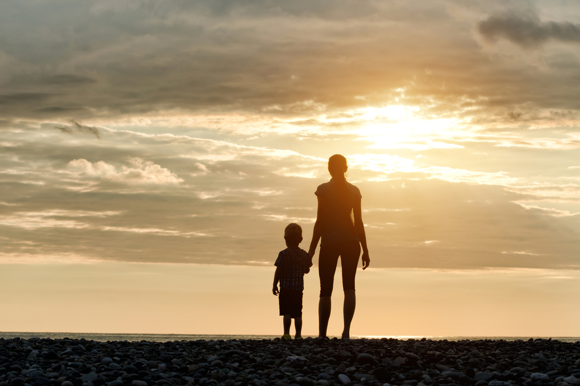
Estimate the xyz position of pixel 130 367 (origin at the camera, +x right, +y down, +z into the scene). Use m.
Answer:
(-2.21, 2.42, 7.18)

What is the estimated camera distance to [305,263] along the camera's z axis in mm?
11445

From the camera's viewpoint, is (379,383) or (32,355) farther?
(32,355)

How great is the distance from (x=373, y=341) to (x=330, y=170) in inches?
137

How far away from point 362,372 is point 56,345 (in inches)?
235

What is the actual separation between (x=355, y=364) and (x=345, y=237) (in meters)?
3.22

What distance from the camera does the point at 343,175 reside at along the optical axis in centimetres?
1063

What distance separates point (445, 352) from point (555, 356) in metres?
1.72

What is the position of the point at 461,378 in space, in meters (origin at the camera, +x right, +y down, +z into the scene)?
(2.18, 2.37, 6.62)

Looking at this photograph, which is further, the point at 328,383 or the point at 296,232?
the point at 296,232

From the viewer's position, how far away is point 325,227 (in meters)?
10.5

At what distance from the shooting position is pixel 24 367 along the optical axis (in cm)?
740

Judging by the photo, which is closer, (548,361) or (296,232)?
(548,361)

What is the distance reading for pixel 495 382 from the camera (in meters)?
6.26

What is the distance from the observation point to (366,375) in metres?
6.64

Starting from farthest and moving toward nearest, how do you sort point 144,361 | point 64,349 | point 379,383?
point 64,349 → point 144,361 → point 379,383

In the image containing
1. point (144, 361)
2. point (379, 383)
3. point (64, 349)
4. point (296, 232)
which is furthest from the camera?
point (296, 232)

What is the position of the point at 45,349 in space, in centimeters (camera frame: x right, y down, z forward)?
(-416, 267, 882)

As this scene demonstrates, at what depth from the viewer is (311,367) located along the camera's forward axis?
23.2 feet

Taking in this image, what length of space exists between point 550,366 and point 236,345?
5.05 m

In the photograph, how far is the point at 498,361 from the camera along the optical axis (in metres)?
7.66

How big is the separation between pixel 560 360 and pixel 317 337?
432 cm

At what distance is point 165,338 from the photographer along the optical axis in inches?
2169
